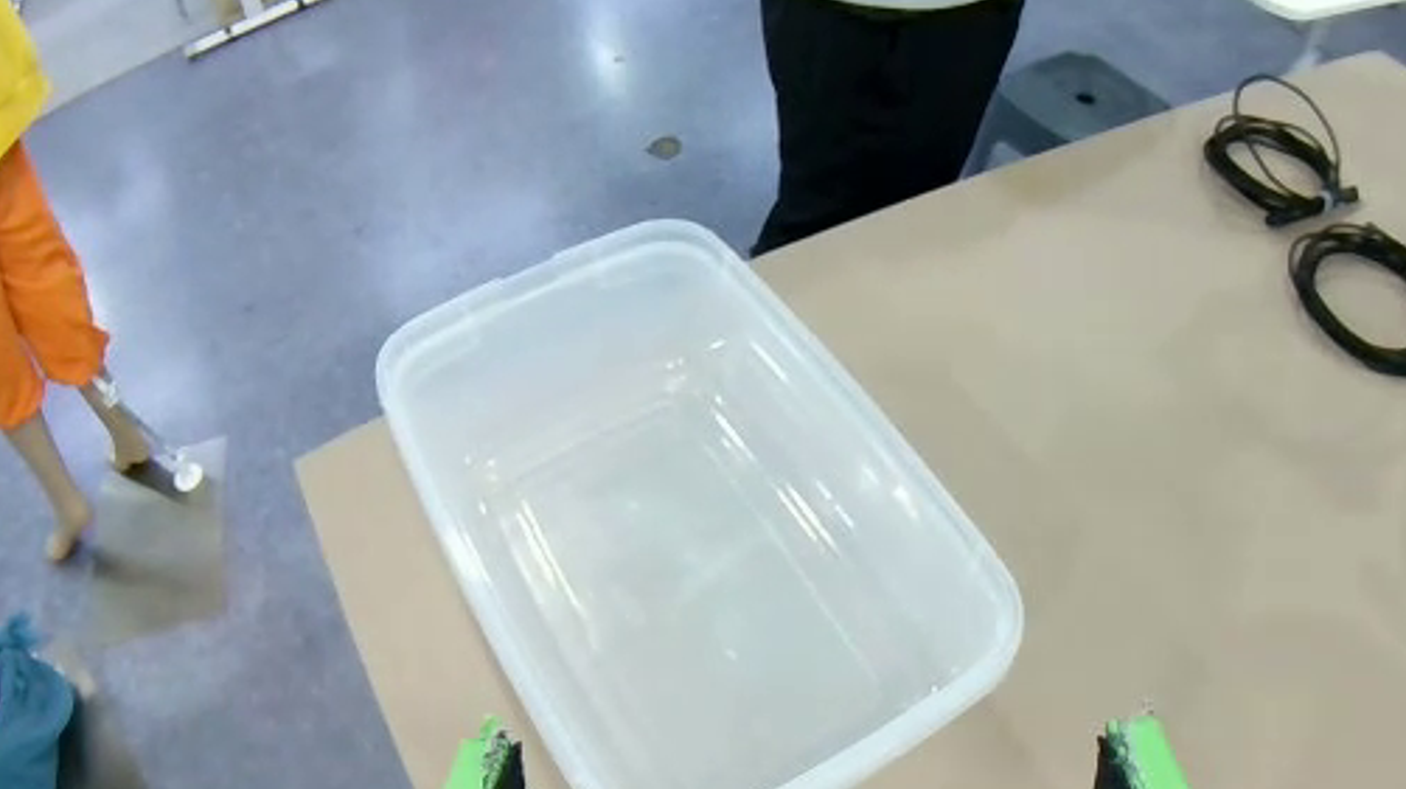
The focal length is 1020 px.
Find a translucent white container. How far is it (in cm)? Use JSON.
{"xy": [733, 596], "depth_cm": 56.4}
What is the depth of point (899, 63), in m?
0.873
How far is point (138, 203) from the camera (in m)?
2.104
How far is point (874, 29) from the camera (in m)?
0.846
